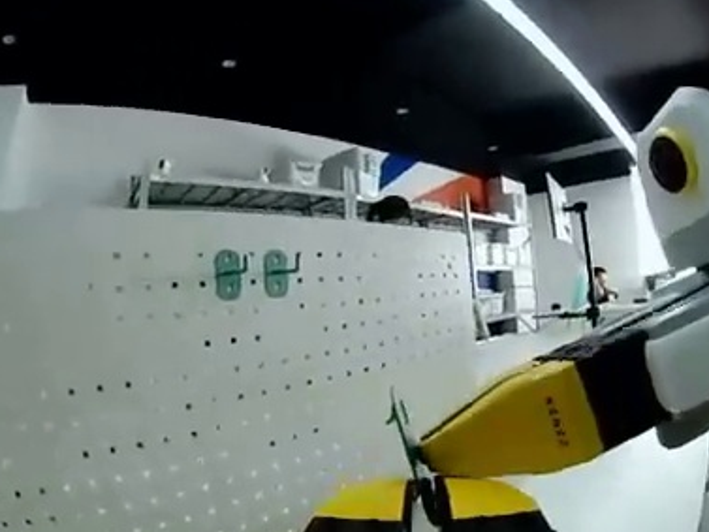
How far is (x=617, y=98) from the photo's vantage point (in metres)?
3.132

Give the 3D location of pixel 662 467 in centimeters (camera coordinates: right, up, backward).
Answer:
(42.7, -28.6, -38.3)

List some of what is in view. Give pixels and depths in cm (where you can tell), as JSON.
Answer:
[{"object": "white pegboard", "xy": [168, 414], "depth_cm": 29.6}, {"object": "green hook assembly", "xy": [401, 431]}, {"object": "white counter", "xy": [638, 497], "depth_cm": 33.9}]

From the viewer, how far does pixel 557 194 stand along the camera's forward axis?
6.795 ft

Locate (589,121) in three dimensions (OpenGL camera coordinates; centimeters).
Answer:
(262.4, 173.4, -379.1)

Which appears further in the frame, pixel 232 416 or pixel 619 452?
pixel 619 452

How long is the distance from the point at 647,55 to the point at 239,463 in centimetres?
383.1

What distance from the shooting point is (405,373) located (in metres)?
0.475

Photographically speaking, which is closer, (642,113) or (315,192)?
(315,192)

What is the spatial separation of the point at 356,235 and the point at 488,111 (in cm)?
375.9

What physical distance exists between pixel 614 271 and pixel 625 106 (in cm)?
230.7

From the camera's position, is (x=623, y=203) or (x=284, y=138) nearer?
(x=284, y=138)

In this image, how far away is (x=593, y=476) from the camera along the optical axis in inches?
16.80

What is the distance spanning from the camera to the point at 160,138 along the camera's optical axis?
2655 millimetres

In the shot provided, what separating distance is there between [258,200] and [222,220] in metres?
2.662

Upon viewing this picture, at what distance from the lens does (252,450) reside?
33.9 centimetres

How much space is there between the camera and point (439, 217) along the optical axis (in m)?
3.772

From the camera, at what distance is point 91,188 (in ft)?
7.526
